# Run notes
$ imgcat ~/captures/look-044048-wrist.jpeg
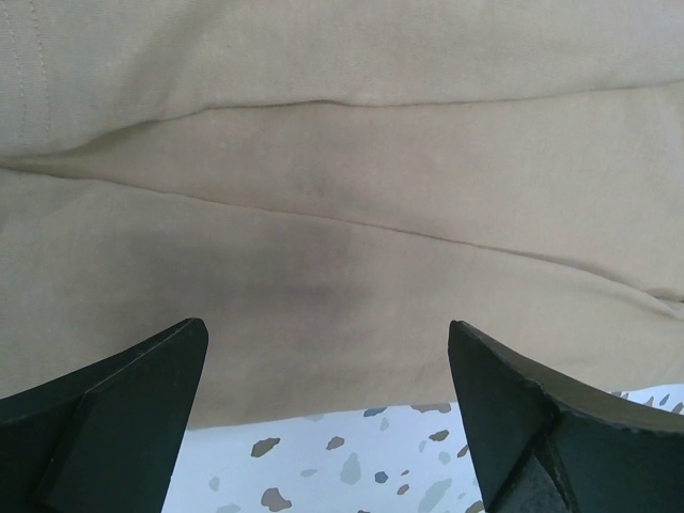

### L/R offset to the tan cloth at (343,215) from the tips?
The off-center distance of the tan cloth at (343,215) from the gripper centerline is 0.6 cm right.

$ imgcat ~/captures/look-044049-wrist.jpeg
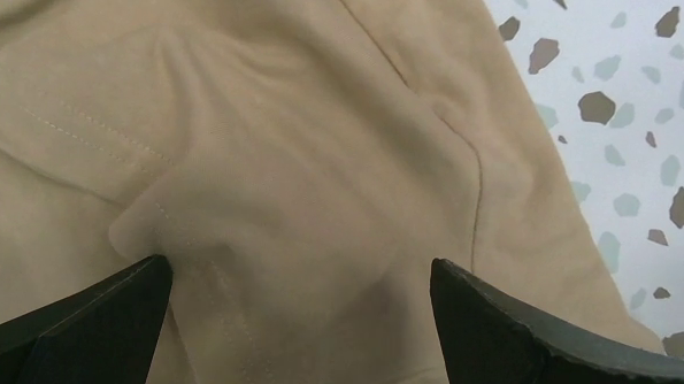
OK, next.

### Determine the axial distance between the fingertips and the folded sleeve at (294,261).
Counting only the direction the gripper points, the folded sleeve at (294,261) is ahead of the jaw tips by 1.1 cm.

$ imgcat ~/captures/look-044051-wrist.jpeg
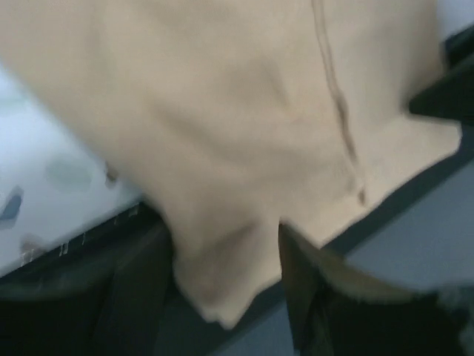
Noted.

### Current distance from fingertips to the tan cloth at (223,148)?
The distance separating the tan cloth at (223,148) from the fingertips is 4.2 cm.

